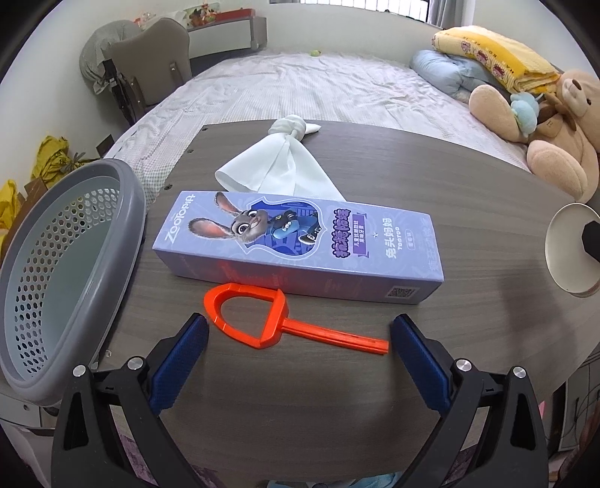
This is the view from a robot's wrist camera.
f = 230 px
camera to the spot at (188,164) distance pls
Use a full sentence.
The camera is separated from the spot at (188,164) by 193 millimetres.
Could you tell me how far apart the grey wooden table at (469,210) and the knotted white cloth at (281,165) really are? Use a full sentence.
The Euclidean distance from the grey wooden table at (469,210) to the knotted white cloth at (281,165) measures 171 millimetres.
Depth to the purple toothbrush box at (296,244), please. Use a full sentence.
The distance between the lens and the purple toothbrush box at (296,244) is 105 millimetres.
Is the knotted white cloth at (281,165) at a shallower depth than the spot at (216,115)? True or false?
True.
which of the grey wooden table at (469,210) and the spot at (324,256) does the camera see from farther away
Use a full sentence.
Given the grey wooden table at (469,210) and the spot at (324,256), the farther one from the lens is the grey wooden table at (469,210).
